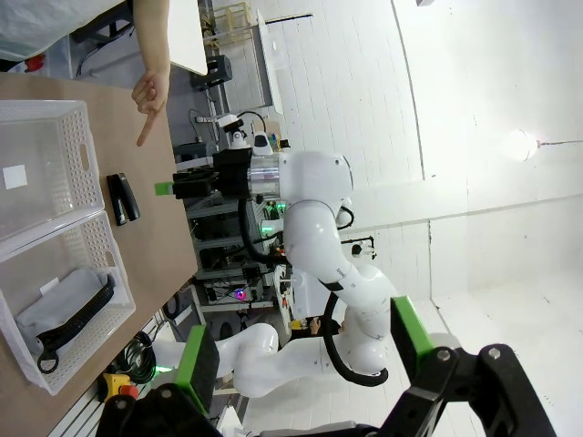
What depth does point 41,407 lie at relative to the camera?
14.39 inches

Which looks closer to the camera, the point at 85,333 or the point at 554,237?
the point at 85,333

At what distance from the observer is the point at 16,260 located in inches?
15.49

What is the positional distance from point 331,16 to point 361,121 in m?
1.482

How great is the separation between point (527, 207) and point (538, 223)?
0.347 m

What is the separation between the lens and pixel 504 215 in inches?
157.63

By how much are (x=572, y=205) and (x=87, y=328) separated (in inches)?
224.19

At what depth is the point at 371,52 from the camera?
12.391ft

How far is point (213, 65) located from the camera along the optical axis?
340.2cm

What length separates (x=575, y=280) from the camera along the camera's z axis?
3.618 meters

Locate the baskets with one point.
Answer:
(83, 155)

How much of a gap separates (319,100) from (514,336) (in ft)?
12.585

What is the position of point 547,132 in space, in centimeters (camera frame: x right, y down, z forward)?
(363.9, -129.8, 356.8)

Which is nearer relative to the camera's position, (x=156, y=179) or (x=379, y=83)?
(x=156, y=179)

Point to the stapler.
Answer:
(121,197)

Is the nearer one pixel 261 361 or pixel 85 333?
pixel 85 333

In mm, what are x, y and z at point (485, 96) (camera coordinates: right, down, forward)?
(2579, -1687, 3650)

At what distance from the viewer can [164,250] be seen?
0.892 metres

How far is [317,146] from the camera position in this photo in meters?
4.198
